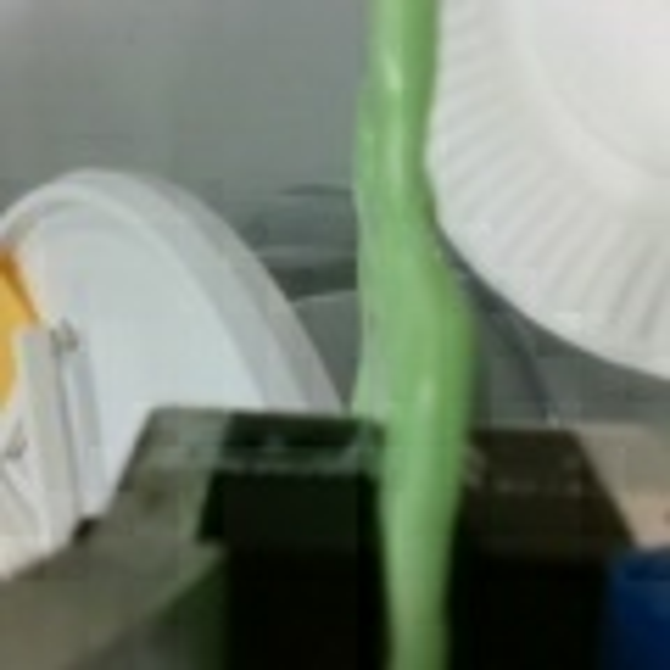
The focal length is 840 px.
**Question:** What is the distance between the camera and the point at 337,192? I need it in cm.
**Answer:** Approx. 30.7 centimeters.

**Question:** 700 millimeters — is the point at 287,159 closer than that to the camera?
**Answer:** Yes.

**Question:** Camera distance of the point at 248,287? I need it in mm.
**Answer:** Approx. 206 millimeters.

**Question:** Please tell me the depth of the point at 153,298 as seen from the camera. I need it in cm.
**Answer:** Approx. 24.4 centimeters.

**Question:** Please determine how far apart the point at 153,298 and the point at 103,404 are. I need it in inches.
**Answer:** Approx. 2.0 inches.

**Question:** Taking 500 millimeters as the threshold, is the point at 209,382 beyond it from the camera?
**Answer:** No.

